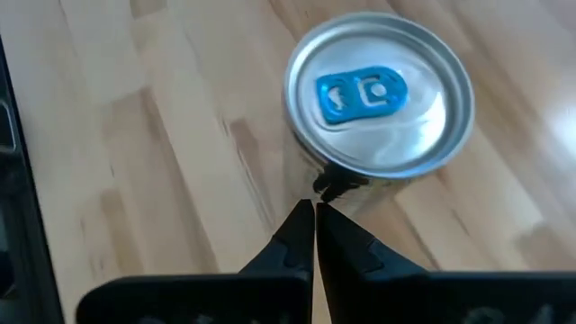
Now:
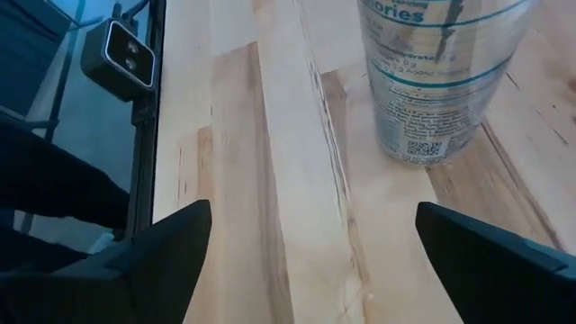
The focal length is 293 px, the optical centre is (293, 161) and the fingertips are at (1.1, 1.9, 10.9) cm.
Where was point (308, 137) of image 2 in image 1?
[231, 188]
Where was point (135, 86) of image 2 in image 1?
out of view
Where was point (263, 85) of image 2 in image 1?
[170, 141]
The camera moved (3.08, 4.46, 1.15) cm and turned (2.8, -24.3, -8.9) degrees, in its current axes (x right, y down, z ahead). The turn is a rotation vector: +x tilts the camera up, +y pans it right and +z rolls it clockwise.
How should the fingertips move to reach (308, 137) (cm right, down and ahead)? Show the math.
In image 1: (231, 188)
Lens distortion: small
Corrected for the turn = (231, 188) rotated by (-2.8, 24.3, 8.9) degrees = (352, 202)
Disparity in y = 202 - 137 = 65 px
Pixels from centre = 202 - 161 = 41 px
Depth = (focal length * move down - pixels from centre * move ahead) / disparity = (293 * 4.46 - 41 * 1.15) / 65 = (1306.78 - 47.15) / 65 = 1259.63 / 65 = 19.4 cm
Right of the camera = (x - centre x) * depth / focal length = (308 - 293) * 19.4 / 293 = 1.0 cm
Down from the camera = (y - centre y) * depth / focal length = (137 - 161) * 19.4 / 293 = -1.6 cm
Offset = (right, down, depth) - fingertips = (1.0, -1.6, 19.4) - (1.1, 1.9, 10.9) = (-0.1, -3.5, 8.5) cm
Would closing now pinch that exact spot? no
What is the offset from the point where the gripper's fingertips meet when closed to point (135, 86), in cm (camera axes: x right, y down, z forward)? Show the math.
In image 1: out of view, so can't triangulate
Depth ~ 23.3 cm
Right of the camera = (x - centre x) * depth / focal length = (135 - 293) * 23.3 / 293 = -12.6 cm
Down from the camera = (y - centre y) * depth / focal length = (86 - 161) * 23.3 / 293 = -6.0 cm
Offset = (right, down, depth) - fingertips = (-12.6, -6.0, 23.3) - (1.1, 1.9, 10.9) = (-13.7, -7.9, 12.4) cm
Would closing now pinch that exact spot? no
